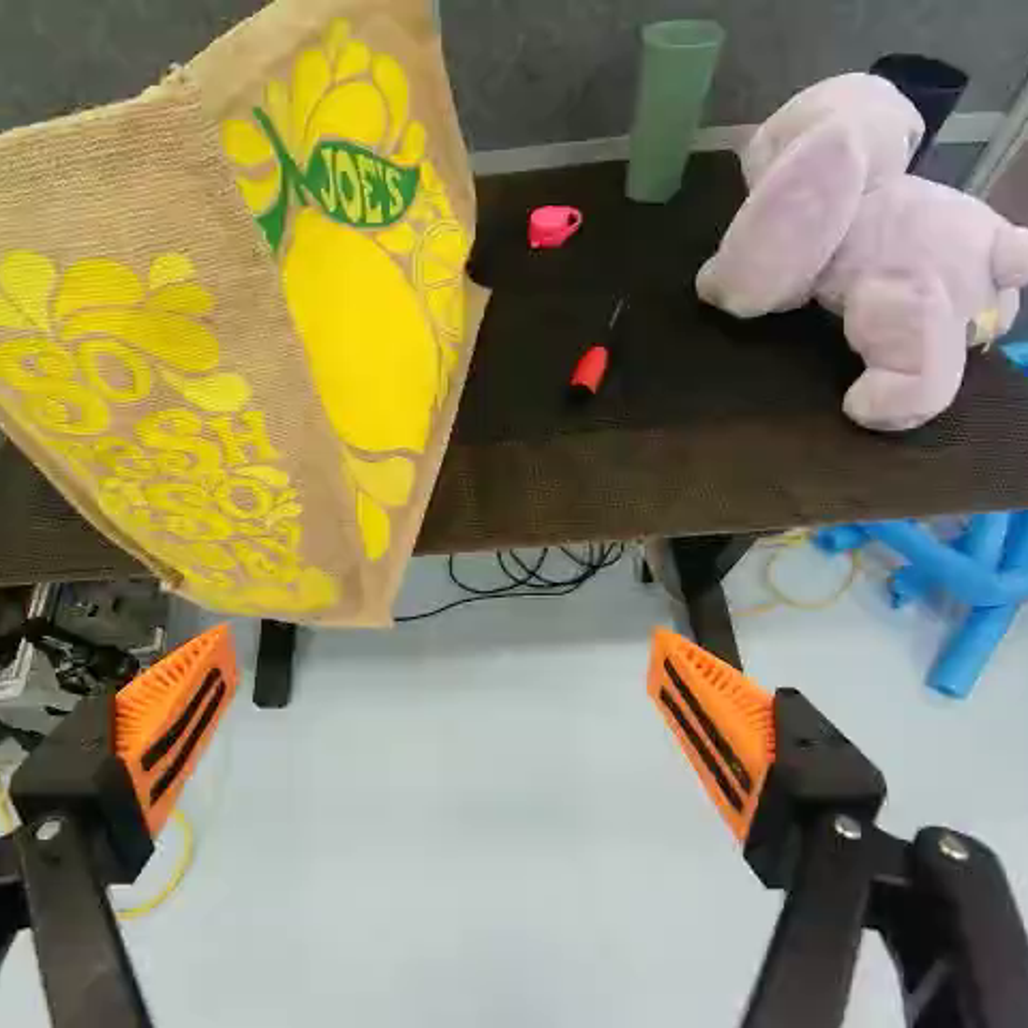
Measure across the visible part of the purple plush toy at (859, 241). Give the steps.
Physical size ≈ 26.8 cm
Edges: (745, 149), (984, 342)
Apparent size = √((984 − 745)² + (342 − 149)²) = 307 px
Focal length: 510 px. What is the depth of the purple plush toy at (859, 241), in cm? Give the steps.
Distance = focal length × physical size / apparent size = 510 × 26.8 / 307 = 44.5 cm
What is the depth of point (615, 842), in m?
0.859
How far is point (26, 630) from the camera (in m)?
0.717
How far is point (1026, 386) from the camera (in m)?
0.468
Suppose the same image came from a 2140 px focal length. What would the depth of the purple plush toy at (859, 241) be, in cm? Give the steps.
Distance = focal length × physical size / apparent size = 2140 × 26.8 / 307 = 186.8 cm
